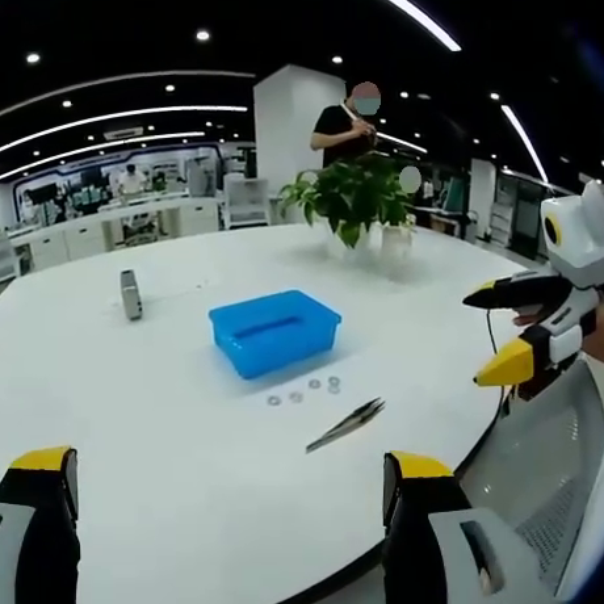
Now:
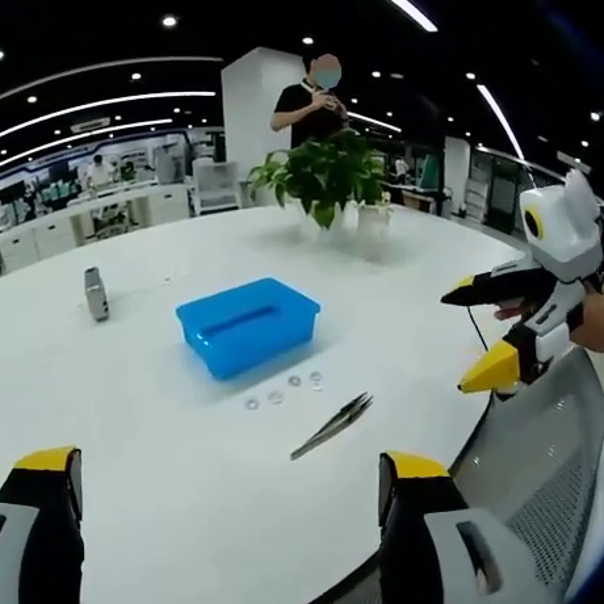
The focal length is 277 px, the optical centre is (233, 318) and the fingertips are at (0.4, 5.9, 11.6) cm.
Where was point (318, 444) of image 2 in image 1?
[332, 440]
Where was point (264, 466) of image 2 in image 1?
[279, 460]
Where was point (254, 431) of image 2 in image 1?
[273, 427]
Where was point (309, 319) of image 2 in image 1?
[330, 329]
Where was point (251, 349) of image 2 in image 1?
[276, 352]
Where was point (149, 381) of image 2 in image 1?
[179, 376]
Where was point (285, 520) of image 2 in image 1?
[296, 508]
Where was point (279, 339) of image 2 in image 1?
[302, 346]
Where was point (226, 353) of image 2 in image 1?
[253, 356]
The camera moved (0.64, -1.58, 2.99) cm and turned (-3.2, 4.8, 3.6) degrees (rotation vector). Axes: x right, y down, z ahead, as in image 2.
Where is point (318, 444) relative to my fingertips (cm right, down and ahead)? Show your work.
Same point in image 1: (332, 440)
Lens distortion: large, but it mostly cancels out here
Without the rotation = (332, 440) rotated by (3.2, -4.8, -3.6) degrees = (311, 414)
Shift in y = 414 - 444 = -30 px
Pixels from centre = 414 - 318 = 96 px
Depth = (focal length * move down - pixels from centre * move ahead) / shift = (277 * (-1.58) - 96 * 2.99) / (-30) = (-437.66 - 287.04) / (-30) = -724.7 / (-30) = 24.2 cm
Right of the camera ~ 8.3 cm
Down from the camera ~ 12.3 cm
From the fingertips = (right, down, depth) - fingertips = (8.3, 12.3, 24.2) - (0.4, 5.9, 11.6) = (7.9, 6.4, 12.6) cm
Would closing now pinch that exact spot? no
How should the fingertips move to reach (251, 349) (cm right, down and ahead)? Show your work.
Same point in image 1: (276, 352)
Lens distortion: small
Without the rotation = (276, 352) rotated by (3.2, -4.8, -3.6) degrees = (254, 334)
Shift in y = 334 - 349 = -15 px
Pixels from centre = 334 - 318 = 16 px
Depth = (focal length * move down - pixels from centre * move ahead) / shift = (277 * (-1.58) - 16 * 2.99) / (-15) = (-437.66 - 47.84) / (-15) = -485.5 / (-15) = 32.4 cm
Right of the camera = (x - centre x) * depth / focal length = (251 - 233) * 32.4 / 277 = 2.1 cm
Down from the camera = (y - centre y) * depth / focal length = (349 - 318) * 32.4 / 277 = 3.6 cm
From the fingertips = (right, down, depth) - fingertips = (2.1, 3.6, 32.4) - (0.4, 5.9, 11.6) = (1.7, -2.3, 20.8) cm
Would closing now pinch that exact spot? no
